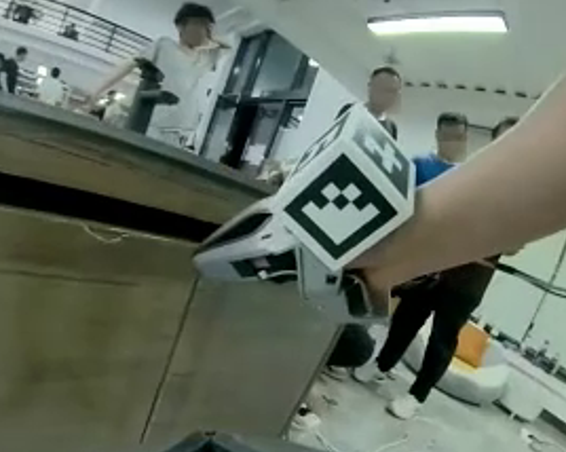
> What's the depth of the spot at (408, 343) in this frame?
172.5 cm.
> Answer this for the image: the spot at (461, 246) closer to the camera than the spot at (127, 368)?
Yes.
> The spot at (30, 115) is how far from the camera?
20.6 cm.
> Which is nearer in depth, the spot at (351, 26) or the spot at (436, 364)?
The spot at (436, 364).
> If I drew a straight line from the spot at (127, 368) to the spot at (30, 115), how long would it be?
30.9 cm.
